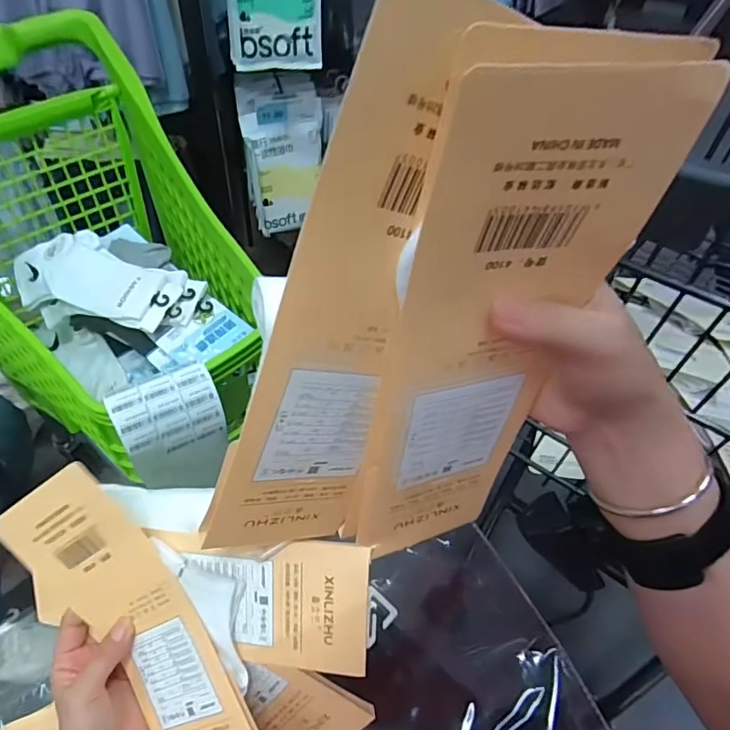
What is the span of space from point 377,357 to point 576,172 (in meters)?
0.093

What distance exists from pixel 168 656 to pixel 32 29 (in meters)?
0.814

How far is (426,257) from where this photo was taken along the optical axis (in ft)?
0.636

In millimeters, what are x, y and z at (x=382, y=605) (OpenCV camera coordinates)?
(10, 160, 307)

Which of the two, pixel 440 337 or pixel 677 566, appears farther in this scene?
pixel 677 566

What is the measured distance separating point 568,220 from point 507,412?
10.5 centimetres

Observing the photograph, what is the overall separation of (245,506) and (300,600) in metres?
0.100

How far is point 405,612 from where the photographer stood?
0.377 meters

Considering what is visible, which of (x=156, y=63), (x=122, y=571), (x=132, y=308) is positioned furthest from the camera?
(x=156, y=63)

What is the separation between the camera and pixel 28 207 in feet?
2.251

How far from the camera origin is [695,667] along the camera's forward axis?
30.7 centimetres

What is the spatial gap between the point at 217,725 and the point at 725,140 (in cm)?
99.6

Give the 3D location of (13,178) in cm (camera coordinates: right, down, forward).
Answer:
(-49.0, -25.4, 66.5)

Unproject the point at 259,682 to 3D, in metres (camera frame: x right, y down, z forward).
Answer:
(-0.075, 0.228, 0.314)

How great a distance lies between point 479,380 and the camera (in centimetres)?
24.5

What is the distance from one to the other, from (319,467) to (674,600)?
0.769ft

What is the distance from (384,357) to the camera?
0.718 ft

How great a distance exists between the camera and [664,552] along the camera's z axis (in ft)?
0.925

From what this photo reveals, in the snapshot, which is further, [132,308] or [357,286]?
[132,308]

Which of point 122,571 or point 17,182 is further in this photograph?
point 17,182

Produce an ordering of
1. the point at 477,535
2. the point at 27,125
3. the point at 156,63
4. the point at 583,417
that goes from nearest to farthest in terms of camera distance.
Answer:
the point at 583,417, the point at 477,535, the point at 27,125, the point at 156,63

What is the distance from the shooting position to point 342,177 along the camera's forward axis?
16.9 centimetres

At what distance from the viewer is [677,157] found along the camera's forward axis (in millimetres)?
195
